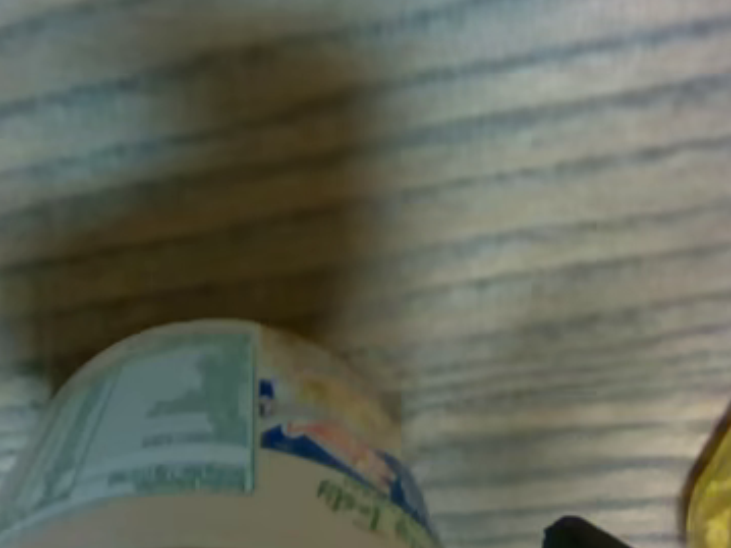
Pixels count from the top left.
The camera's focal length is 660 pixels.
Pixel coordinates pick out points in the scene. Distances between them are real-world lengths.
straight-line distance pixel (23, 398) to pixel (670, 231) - 11.6 cm.
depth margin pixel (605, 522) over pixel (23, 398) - 2.9 cm.
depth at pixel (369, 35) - 10.1 cm.
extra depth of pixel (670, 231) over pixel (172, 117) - 2.1 cm.
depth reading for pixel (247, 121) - 10.2 cm.
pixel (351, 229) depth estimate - 11.0 cm.
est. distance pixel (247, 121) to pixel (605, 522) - 10.6 cm.
